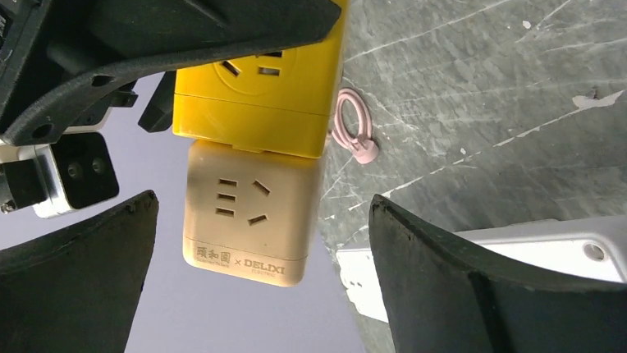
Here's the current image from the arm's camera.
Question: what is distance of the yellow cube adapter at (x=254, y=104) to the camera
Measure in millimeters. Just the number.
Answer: 129

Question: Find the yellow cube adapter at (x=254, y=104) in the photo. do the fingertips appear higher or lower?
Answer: lower

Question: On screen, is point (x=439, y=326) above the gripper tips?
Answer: no

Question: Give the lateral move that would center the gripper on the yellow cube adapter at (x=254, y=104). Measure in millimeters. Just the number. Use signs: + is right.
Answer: -3

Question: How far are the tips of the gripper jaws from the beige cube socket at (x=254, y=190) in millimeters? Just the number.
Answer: 9

